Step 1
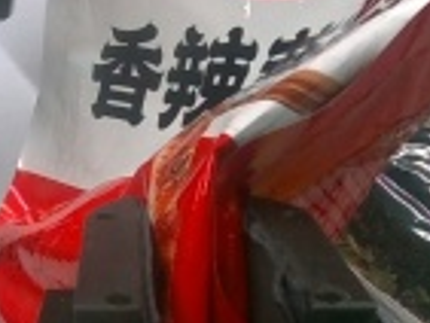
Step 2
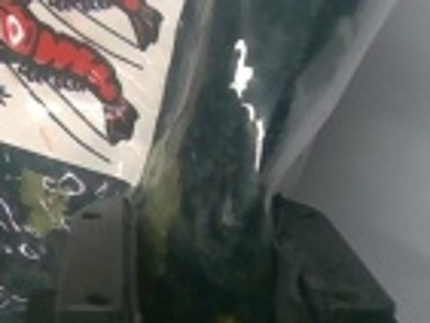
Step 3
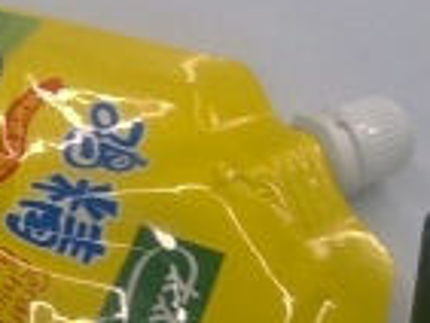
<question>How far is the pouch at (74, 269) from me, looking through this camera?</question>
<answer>129 mm.</answer>
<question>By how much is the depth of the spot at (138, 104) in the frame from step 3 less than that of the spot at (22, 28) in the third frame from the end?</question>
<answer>223 mm.</answer>
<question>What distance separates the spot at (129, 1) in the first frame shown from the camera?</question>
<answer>172 mm.</answer>
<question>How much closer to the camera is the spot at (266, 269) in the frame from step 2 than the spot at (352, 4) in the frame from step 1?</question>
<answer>52 mm.</answer>
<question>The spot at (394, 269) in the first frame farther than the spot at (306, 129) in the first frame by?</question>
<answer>95 mm.</answer>
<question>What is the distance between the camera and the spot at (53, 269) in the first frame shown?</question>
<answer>140 mm.</answer>
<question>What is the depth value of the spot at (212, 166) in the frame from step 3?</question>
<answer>151 mm.</answer>
